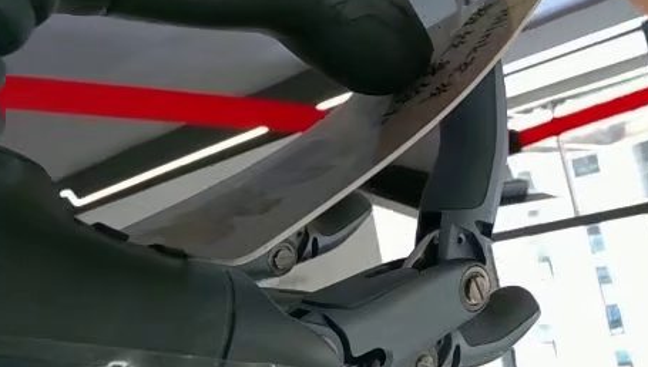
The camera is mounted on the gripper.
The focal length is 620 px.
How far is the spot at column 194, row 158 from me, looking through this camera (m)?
4.16

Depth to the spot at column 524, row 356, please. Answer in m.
3.91

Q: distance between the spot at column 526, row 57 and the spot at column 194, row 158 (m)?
2.20

